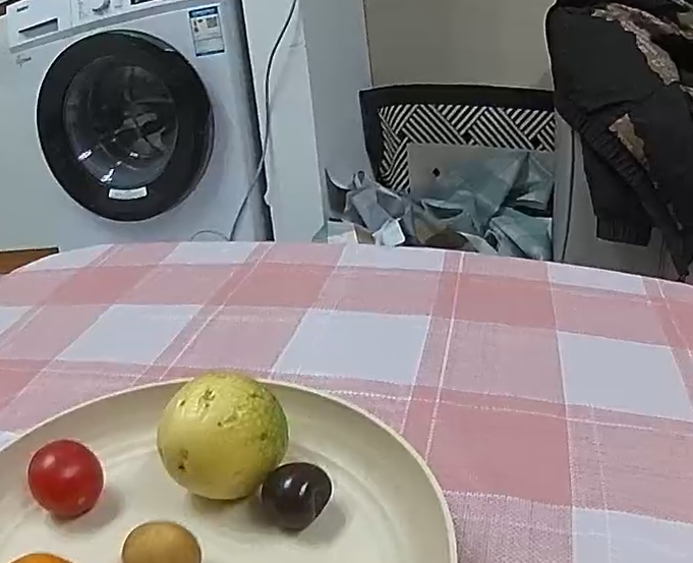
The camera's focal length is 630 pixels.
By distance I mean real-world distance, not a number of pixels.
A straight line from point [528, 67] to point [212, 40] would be 0.88 meters long.
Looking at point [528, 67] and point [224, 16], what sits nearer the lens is point [224, 16].
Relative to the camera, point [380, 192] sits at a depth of 1.49 meters.
